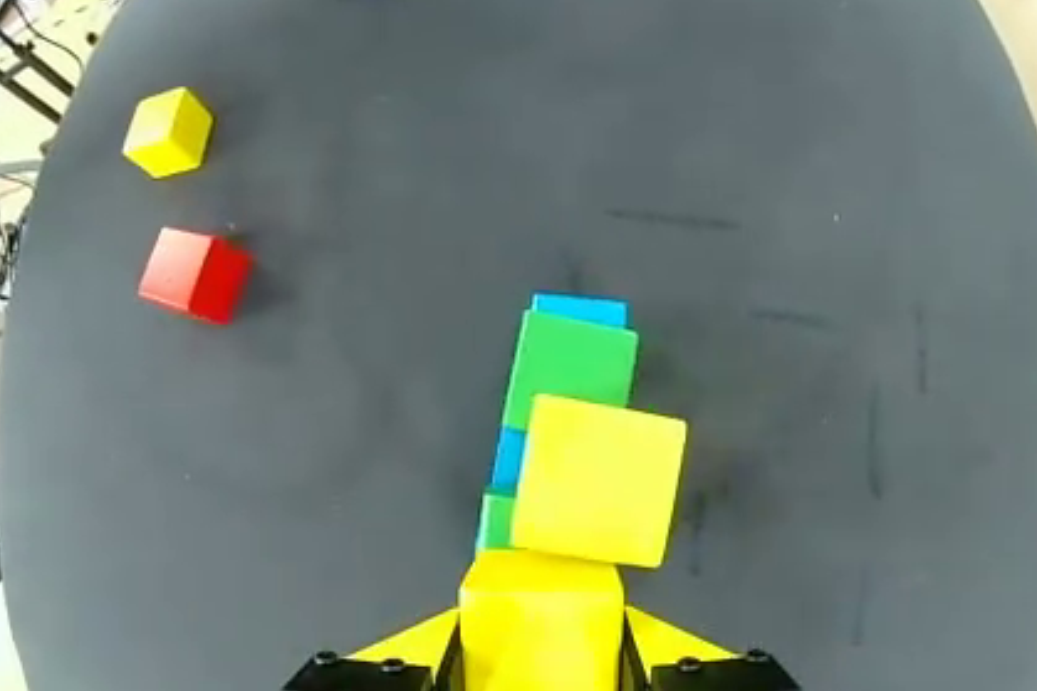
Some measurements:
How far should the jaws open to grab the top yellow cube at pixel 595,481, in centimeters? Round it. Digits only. 3
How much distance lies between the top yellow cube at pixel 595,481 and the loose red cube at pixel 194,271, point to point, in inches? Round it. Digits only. 6
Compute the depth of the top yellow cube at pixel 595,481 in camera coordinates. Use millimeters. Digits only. 98
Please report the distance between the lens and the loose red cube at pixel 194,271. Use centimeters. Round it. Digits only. 15
